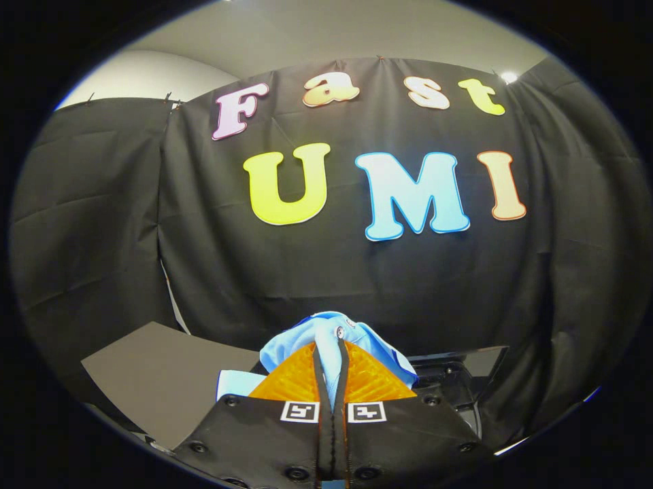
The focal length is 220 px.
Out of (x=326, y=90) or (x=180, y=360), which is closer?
(x=180, y=360)

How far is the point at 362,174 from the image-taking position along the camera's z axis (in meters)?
0.683

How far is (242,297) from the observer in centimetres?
81.3

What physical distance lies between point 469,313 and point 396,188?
1.824 ft

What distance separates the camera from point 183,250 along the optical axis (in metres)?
0.788

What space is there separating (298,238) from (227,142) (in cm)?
56.2

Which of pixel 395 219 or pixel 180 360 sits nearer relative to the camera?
pixel 180 360

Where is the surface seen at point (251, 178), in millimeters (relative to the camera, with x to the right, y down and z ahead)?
(-281, -282, 767)

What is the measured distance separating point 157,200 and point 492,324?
1.501m

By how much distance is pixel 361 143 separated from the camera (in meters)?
0.680

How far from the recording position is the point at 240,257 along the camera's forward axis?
30.88 inches

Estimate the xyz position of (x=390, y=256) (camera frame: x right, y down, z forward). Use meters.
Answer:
(0.195, 0.041, 0.663)

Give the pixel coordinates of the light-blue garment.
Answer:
(330, 333)

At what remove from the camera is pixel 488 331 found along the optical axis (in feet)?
2.064

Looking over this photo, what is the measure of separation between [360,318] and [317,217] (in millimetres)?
410

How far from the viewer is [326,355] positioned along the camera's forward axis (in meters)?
0.110

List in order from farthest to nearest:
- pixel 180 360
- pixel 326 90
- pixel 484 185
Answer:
pixel 326 90, pixel 484 185, pixel 180 360

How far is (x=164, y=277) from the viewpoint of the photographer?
0.762 m
